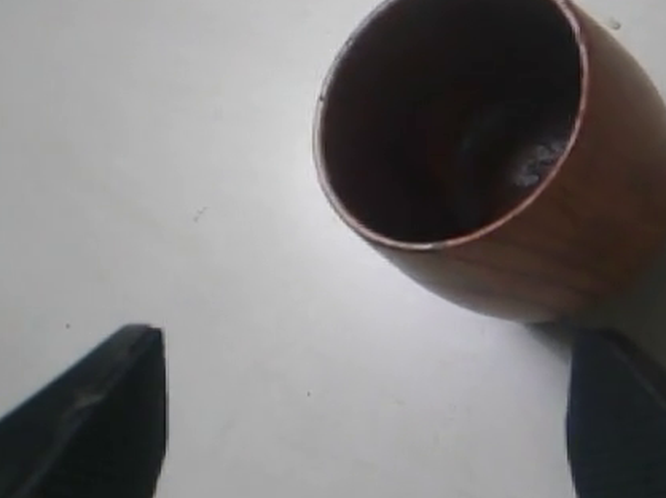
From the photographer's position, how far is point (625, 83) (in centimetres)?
15.8

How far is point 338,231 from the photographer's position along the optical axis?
0.271 m

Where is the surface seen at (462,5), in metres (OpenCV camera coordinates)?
(0.030, -0.057, 0.179)

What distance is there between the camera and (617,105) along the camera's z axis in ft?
0.499

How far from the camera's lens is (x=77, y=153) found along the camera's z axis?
372 millimetres

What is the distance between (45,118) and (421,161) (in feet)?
0.827

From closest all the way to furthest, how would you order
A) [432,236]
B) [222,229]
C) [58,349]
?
[432,236]
[222,229]
[58,349]

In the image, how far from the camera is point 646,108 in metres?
0.165

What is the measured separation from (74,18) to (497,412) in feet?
1.001

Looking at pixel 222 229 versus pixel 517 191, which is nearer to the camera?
pixel 517 191

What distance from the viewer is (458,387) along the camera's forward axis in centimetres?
23.1

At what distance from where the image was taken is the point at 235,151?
0.311m

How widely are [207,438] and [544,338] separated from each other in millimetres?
126

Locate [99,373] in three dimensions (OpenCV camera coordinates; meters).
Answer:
(-0.029, 0.015, 0.102)

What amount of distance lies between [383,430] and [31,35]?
30.5 cm

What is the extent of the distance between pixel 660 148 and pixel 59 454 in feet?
0.450

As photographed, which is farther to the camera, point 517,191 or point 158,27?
point 158,27

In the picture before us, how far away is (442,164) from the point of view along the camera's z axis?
21.8cm

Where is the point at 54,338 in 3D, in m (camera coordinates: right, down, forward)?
(-0.116, 0.037, 0.345)

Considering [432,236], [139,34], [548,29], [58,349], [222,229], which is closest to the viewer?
[548,29]

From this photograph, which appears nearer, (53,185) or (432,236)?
(432,236)

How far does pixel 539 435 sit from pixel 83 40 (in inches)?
11.77

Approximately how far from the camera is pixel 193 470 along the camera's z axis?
28.2 cm
